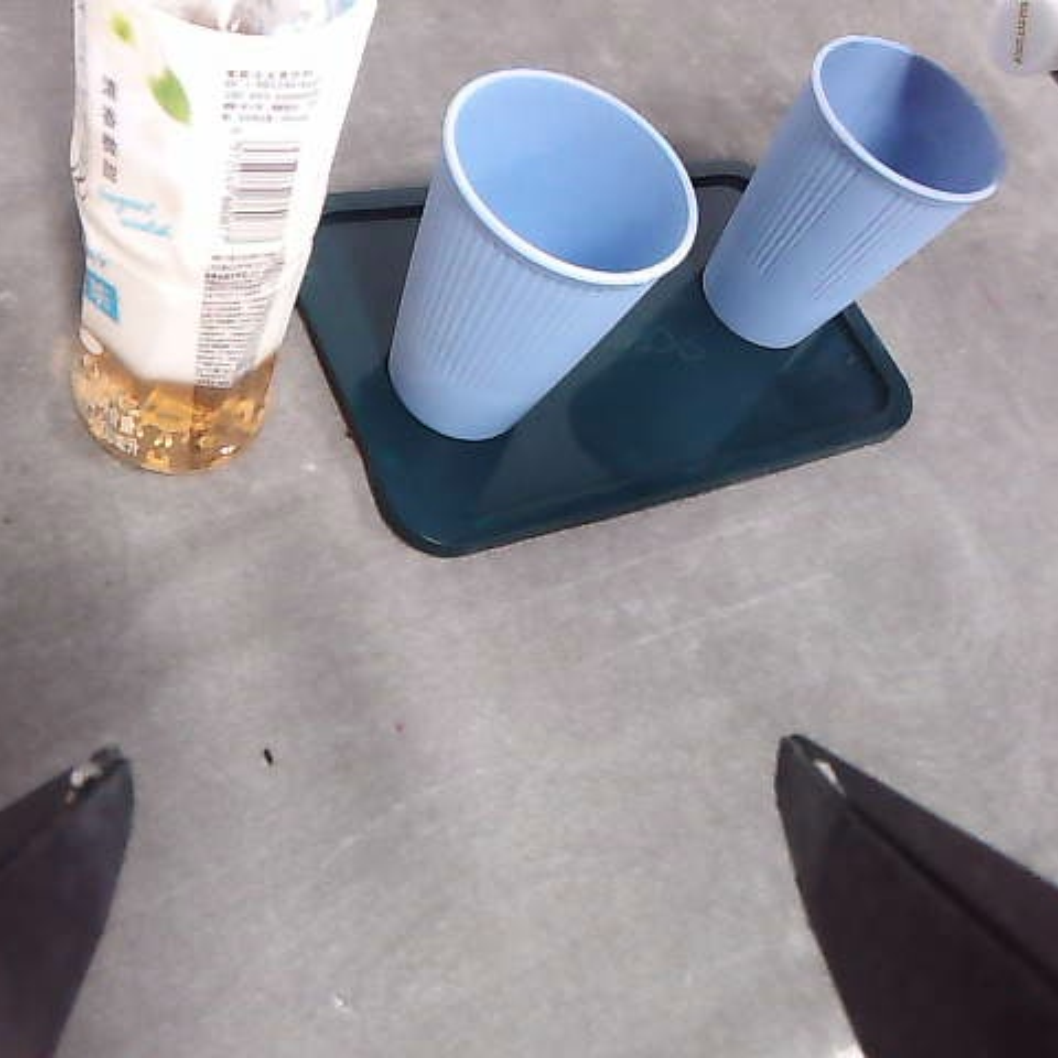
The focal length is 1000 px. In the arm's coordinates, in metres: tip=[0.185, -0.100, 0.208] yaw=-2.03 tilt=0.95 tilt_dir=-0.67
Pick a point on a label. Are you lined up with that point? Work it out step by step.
Label: at (208, 131)
Going straight down, the gripper lands at: (269, 998)
Gap right in the picture ~ -0.048 m
Gap up in the picture ~ 0.153 m
Picture right, in the arm's axes = (cos(yaw), sin(yaw)) = (cos(-2.03), sin(-2.03)) = (-0.443, -0.896)
Picture up, in the arm's axes = (-sin(yaw), cos(yaw)) = (0.896, -0.443)
Move = gap right * picture right + gap up * picture up = -0.048 * (-0.443, -0.896) + 0.153 * (0.896, -0.443) = (0.158, -0.025) m
Target = tip + move = (0.185, -0.100) + (0.158, -0.025) = (0.343, -0.125) m
Distance to move = sqrt(0.158**2 + (-0.025)**2) = 0.160 m
Lined up (within 0.02 m)? 0.160 >= 0.02, so no
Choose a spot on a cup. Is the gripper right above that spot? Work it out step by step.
Cup: at (560, 203)
Going straight down, the gripper lands at: (269, 998)
Gap right in the picture ~ 0.068 m
Gap up in the picture ~ 0.244 m
Picture right, in the arm's axes = (cos(yaw), sin(yaw)) = (cos(-2.03), sin(-2.03)) = (-0.443, -0.896)
Picture up, in the arm's axes = (-sin(yaw), cos(yaw)) = (0.896, -0.443)
Move = gap right * picture right + gap up * picture up = 0.068 * (-0.443, -0.896) + 0.244 * (0.896, -0.443) = (0.189, -0.169) m
Target = tip + move = (0.185, -0.100) + (0.189, -0.169) = (0.374, -0.269) m
Distance to move = sqrt(0.189**2 + (-0.169)**2) = 0.254 m
Lined up (within 0.02 m)? 0.254 >= 0.02, so no
